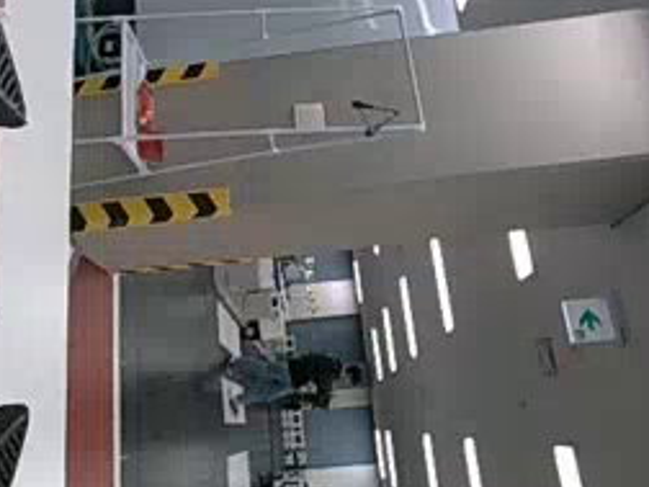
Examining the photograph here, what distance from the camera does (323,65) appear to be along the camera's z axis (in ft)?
8.12

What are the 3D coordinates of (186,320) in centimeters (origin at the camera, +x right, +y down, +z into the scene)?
(-125.4, 70.0, 493.8)

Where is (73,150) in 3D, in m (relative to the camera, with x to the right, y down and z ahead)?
(-1.093, -0.406, 2.322)

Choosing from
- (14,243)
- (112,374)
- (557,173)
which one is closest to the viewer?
(14,243)

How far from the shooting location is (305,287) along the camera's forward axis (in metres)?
11.73

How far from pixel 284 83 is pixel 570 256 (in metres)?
2.15

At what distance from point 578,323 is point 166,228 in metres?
2.16

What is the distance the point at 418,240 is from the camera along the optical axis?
3014 millimetres

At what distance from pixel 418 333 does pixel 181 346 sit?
15.304ft

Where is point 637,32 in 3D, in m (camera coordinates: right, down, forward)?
(1.268, -0.865, 2.511)

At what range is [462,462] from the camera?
659.7 centimetres

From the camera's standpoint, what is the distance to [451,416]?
6.96m

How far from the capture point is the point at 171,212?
2.29m

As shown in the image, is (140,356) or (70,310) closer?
(70,310)

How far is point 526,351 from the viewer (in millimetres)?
4450

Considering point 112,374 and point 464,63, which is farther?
point 112,374

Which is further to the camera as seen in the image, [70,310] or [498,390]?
[498,390]

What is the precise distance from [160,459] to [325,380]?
7779 mm

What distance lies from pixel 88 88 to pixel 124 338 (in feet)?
4.92

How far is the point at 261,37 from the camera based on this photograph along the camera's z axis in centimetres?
241.0

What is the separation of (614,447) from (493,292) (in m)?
1.93

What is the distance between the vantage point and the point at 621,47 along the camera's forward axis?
2.49 meters

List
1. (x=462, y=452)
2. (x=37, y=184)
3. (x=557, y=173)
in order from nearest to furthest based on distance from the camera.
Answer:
1. (x=37, y=184)
2. (x=557, y=173)
3. (x=462, y=452)
